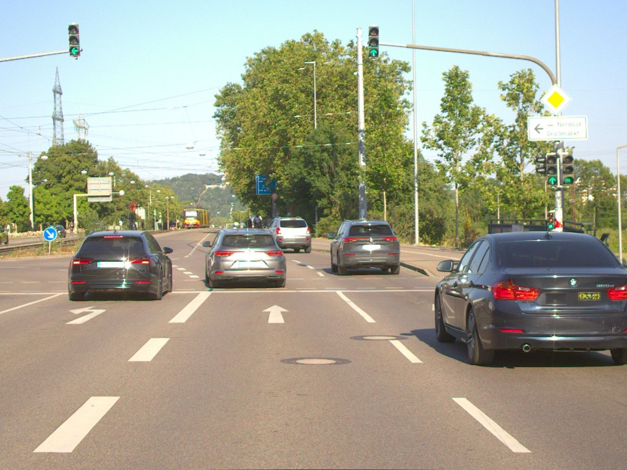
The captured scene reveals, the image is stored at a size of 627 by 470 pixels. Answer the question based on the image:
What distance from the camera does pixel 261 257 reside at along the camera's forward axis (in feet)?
102

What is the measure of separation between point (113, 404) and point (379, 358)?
4.56 m

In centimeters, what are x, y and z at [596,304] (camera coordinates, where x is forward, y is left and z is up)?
(1321, -278, -68)

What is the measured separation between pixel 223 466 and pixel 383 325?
1212 cm

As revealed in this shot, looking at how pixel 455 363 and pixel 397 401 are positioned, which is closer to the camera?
pixel 397 401

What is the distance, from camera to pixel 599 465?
28.3 feet

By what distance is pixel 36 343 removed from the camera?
17.2 m

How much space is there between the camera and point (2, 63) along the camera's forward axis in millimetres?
34535

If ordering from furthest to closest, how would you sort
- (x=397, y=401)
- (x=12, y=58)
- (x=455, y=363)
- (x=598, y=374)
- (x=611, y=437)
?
(x=12, y=58) → (x=455, y=363) → (x=598, y=374) → (x=397, y=401) → (x=611, y=437)

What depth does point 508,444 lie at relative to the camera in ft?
30.7

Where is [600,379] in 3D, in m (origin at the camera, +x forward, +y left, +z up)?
(13.32, -2.84, -1.43)

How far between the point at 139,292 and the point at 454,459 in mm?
18489

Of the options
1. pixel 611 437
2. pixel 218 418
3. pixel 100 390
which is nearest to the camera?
pixel 611 437

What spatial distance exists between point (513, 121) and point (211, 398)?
135 feet

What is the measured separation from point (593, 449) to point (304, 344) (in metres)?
8.12

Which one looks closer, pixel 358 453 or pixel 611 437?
pixel 358 453

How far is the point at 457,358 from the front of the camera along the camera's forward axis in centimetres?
1581

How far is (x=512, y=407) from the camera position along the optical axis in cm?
1137

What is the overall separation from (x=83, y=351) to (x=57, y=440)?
21.9 feet

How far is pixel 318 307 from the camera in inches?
996

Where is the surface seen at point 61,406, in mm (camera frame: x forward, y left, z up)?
(11301, 2117, -1435)

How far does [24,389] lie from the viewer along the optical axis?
12.4 m
